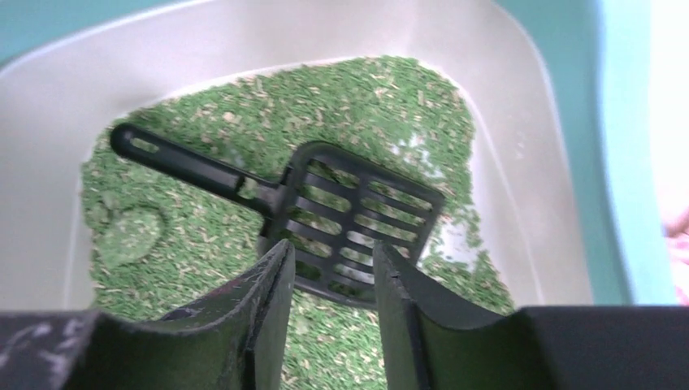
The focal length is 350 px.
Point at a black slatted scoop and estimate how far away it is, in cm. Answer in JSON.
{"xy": [340, 203], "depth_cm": 24.6}
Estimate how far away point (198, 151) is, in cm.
24.5
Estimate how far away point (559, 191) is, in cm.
17.2
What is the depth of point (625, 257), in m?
0.126
